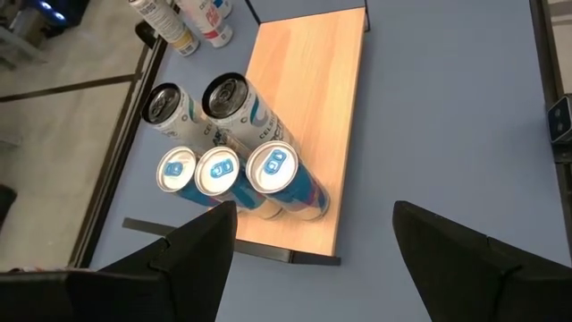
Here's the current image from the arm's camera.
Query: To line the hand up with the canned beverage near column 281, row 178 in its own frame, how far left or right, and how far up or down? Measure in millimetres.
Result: 17 millimetres left, 43 millimetres down.
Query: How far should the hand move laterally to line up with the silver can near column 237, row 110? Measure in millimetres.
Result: 59 millimetres left.
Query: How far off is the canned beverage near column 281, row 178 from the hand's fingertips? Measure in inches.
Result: 5.7 inches.
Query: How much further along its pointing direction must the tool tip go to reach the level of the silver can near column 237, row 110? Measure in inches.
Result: 6.9 inches.
